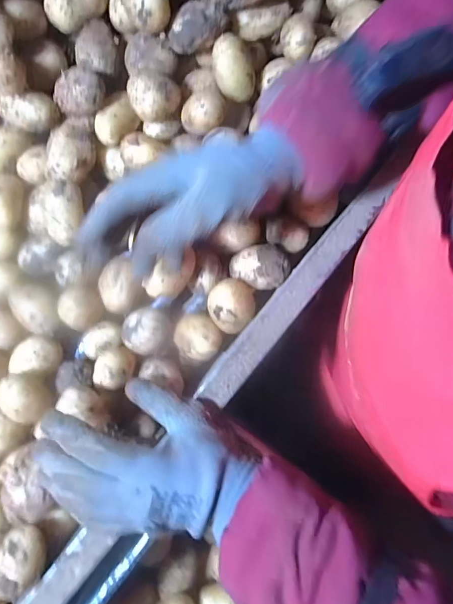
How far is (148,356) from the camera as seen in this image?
390 mm

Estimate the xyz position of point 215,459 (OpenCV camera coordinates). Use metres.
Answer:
(-0.010, 0.118, 0.320)

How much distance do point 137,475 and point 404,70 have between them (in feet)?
1.075

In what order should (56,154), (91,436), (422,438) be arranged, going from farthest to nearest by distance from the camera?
(56,154) > (91,436) > (422,438)

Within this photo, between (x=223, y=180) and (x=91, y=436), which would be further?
(x=91, y=436)

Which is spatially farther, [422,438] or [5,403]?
[5,403]

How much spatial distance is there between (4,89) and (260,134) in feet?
0.858

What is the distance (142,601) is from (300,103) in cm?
54.8

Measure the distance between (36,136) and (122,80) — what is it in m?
0.113

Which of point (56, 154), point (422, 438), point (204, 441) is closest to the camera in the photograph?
point (422, 438)

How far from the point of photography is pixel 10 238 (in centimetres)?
38.7

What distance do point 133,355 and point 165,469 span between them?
0.389ft

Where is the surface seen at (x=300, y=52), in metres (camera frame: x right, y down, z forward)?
(0.076, -0.256, 0.381)

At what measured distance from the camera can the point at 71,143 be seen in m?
0.355

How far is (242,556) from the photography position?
0.286m

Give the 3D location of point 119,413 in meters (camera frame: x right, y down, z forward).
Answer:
(-0.106, 0.106, 0.395)

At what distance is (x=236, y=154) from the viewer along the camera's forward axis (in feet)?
0.887

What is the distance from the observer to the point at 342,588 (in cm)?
27.9

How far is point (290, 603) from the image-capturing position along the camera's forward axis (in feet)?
0.915

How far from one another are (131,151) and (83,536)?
337 mm

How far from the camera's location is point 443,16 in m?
0.267

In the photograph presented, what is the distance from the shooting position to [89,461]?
0.292 metres

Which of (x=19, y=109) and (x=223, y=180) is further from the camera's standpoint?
(x=19, y=109)
